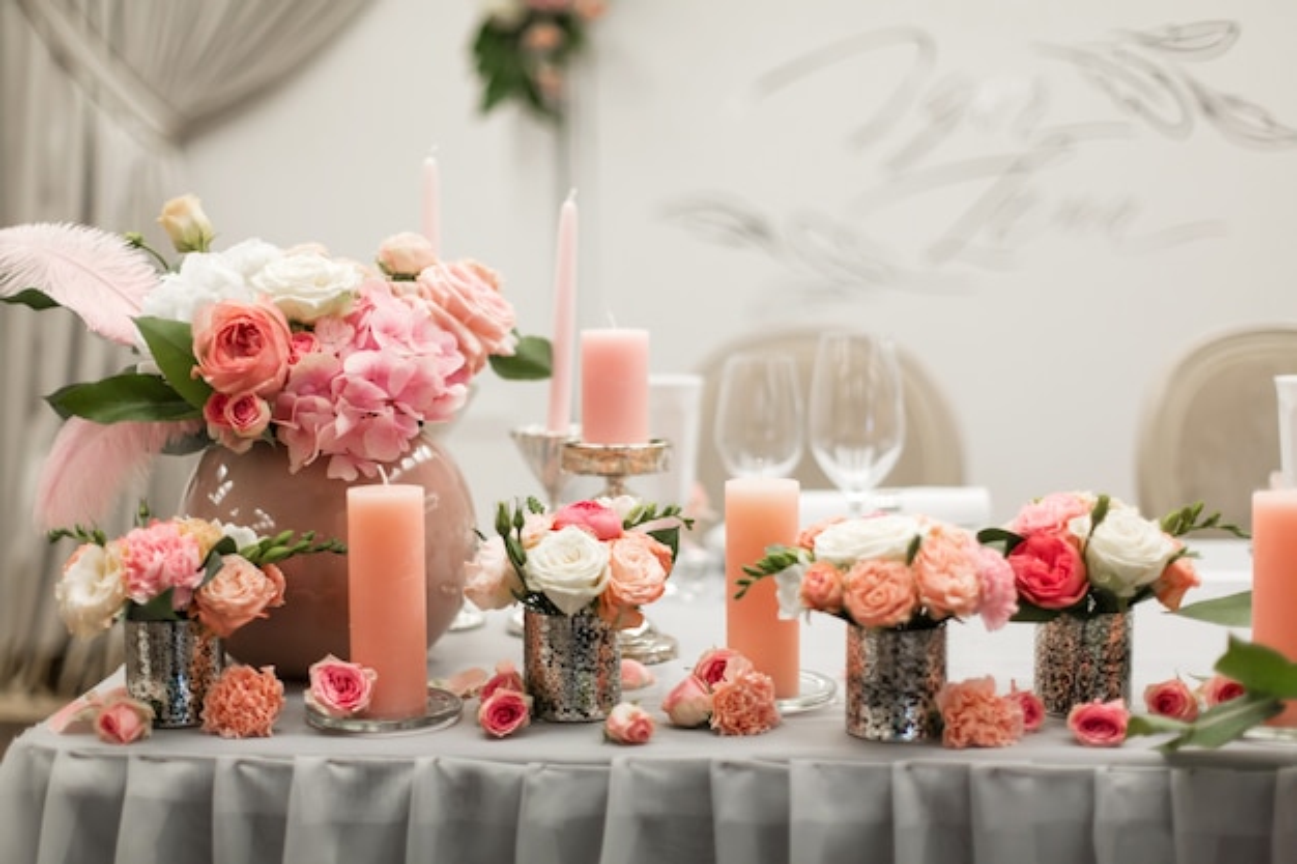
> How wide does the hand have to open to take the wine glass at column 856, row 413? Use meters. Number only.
0.102
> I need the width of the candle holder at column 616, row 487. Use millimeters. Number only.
98
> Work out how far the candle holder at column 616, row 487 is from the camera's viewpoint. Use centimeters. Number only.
240.7
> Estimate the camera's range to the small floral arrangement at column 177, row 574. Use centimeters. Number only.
203.1
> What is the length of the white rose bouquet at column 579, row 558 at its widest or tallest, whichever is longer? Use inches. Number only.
7.2
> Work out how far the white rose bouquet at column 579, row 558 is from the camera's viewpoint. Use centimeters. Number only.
206.5
